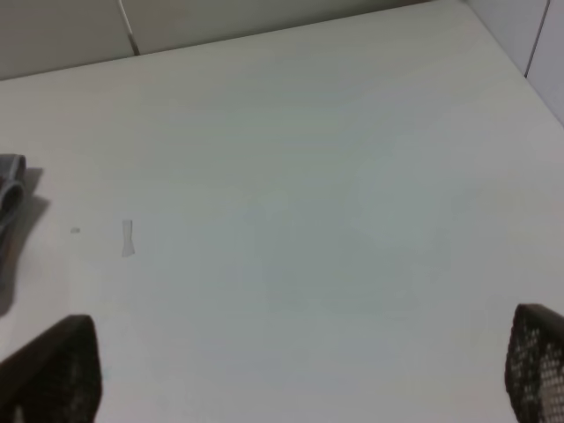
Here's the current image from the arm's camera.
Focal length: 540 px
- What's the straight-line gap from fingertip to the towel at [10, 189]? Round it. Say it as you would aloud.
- Eighteen inches.
